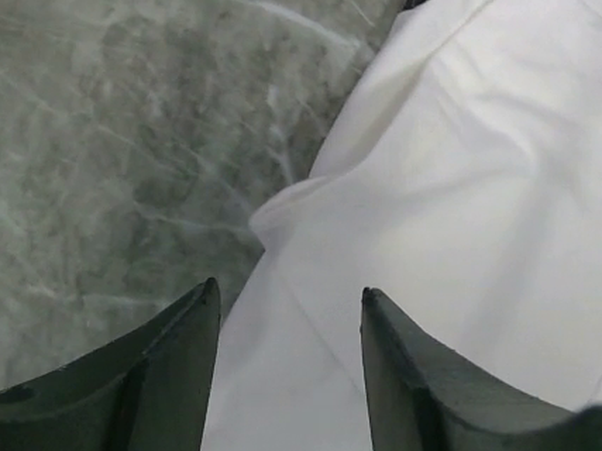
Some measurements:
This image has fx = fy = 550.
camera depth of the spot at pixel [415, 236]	23.0 cm.
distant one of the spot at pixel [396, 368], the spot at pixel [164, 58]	The spot at pixel [164, 58].
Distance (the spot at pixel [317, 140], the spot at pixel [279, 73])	3.0 cm.
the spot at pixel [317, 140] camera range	22.4 cm.
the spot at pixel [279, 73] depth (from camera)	22.0 cm.
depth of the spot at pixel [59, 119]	20.5 cm.
